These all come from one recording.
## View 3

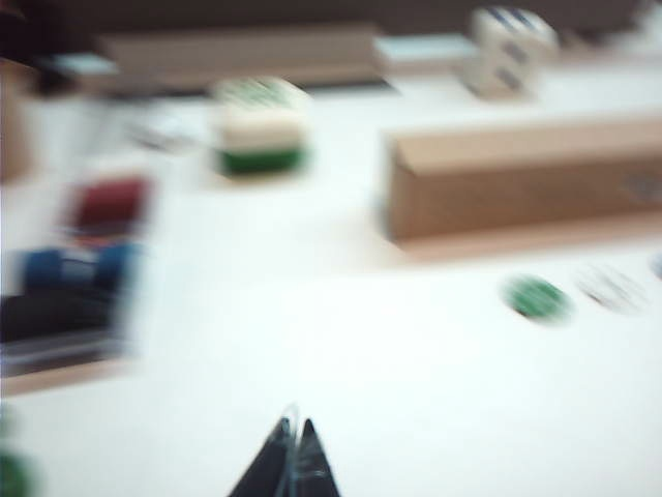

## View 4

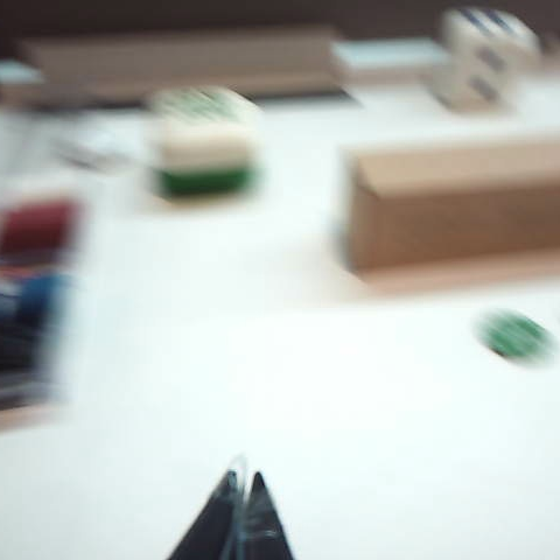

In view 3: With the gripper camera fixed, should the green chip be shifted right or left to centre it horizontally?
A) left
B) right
A)
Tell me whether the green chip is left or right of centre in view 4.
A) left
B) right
B)
